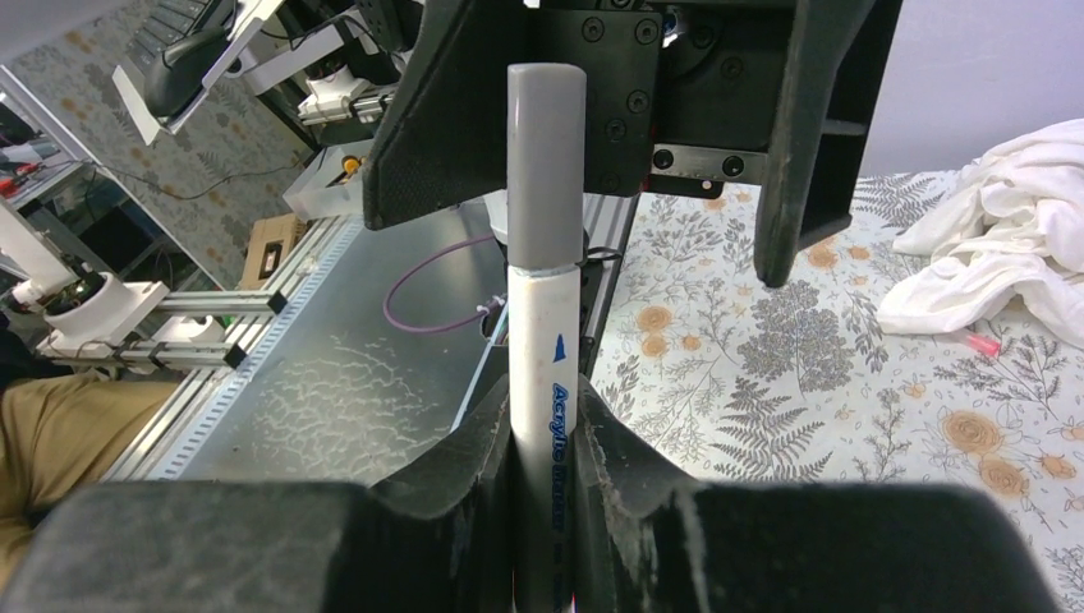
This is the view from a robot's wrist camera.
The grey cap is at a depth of eight centimetres.
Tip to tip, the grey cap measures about three centimetres.
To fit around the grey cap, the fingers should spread one centimetre.
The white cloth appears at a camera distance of fifty-one centimetres.
